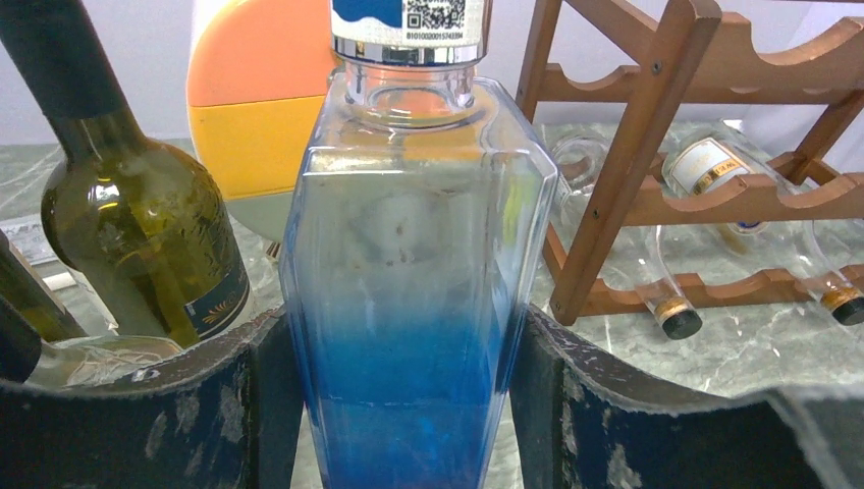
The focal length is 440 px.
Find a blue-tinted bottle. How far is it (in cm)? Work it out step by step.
Position in the image: (408, 255)
Edges: (288, 223), (535, 267)
Apparent span = sqrt((535 - 288)^2 + (267 - 223)^2) = 251 px
Physical span ≈ 5.7 cm
Depth = focal length * physical span / apparent span = 440 * 5.7 / 251 = 10.0 cm
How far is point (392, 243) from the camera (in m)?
0.090
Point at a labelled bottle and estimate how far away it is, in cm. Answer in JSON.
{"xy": [713, 167], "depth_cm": 48.4}
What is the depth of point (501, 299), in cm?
10.6
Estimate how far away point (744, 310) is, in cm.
43.4
